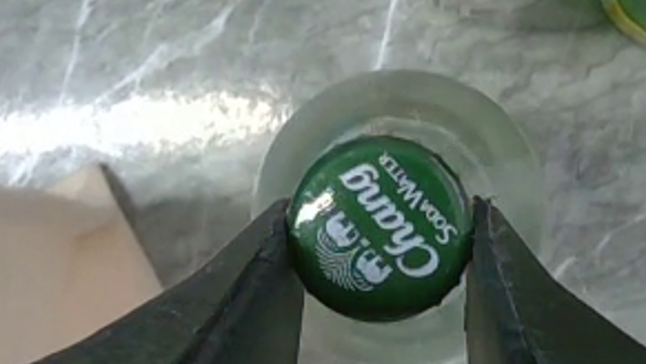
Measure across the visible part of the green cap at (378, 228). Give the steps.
Physical span ≈ 2.8 cm
Endpoints: (289, 228), (471, 228)
Span in pixels = 471 - 289 = 182 px
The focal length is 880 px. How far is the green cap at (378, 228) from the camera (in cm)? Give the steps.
Depth = focal length * physical span / span in pixels = 880 * 2.8 / 182 = 13.5 cm
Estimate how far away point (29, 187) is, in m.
0.309
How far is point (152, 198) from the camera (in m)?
0.308
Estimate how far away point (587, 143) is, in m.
0.304
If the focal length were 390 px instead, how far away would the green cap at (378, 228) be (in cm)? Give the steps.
Depth = focal length * physical span / span in pixels = 390 * 2.8 / 182 = 6.0 cm
